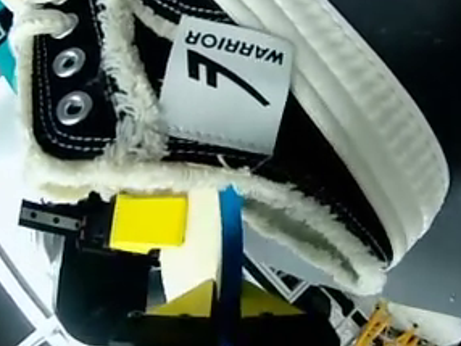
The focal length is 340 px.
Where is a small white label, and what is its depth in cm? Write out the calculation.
Position in the image: (228, 71)
Opposite edges: (167, 72), (286, 100)
Apparent size = sqrt((286 - 167)^2 + (100 - 72)^2) = 122 px
True size ≈ 3.6 cm
Depth = focal length * true size / apparent size = 340 * 3.6 / 122 = 10.0 cm
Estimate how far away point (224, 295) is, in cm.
9.0
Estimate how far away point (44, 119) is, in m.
0.10
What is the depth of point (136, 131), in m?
0.09
